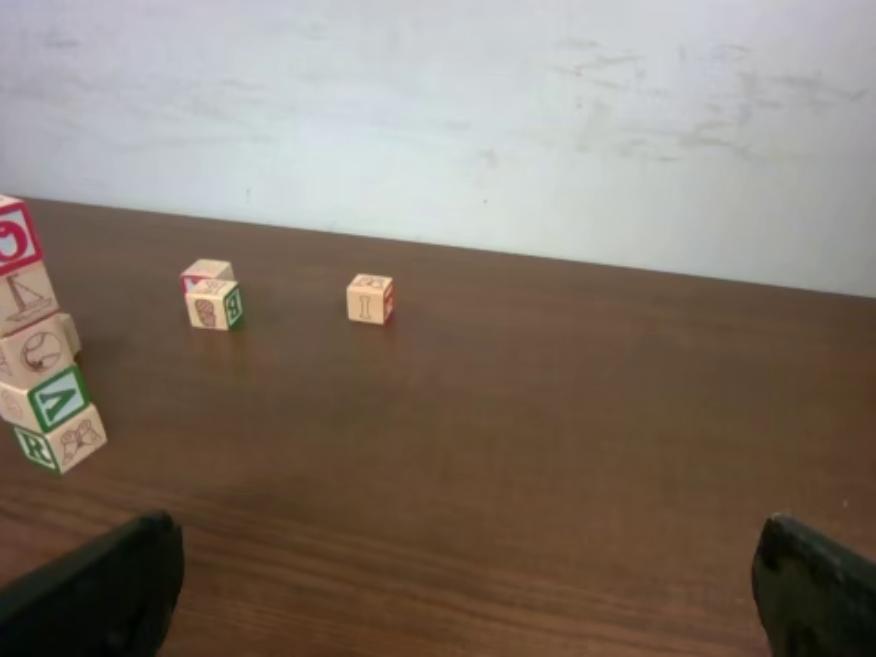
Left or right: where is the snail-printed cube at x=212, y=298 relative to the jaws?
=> Left!
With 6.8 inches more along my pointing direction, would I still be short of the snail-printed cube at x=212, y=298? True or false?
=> true
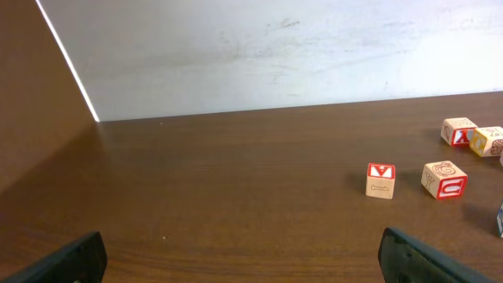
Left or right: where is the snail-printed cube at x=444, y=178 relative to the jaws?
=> Right!
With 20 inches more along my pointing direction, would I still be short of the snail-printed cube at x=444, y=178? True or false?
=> false
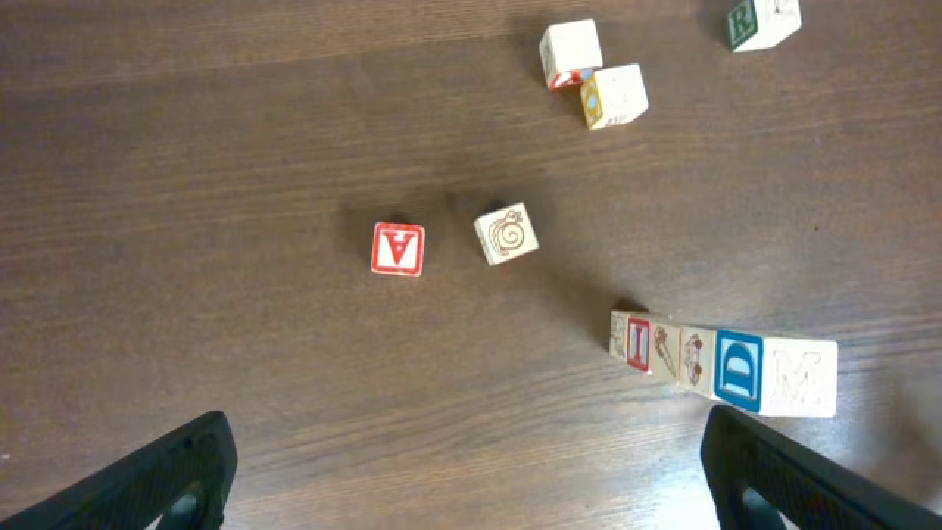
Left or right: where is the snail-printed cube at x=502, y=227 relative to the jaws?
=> Right!
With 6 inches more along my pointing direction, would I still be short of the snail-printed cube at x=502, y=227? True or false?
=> true
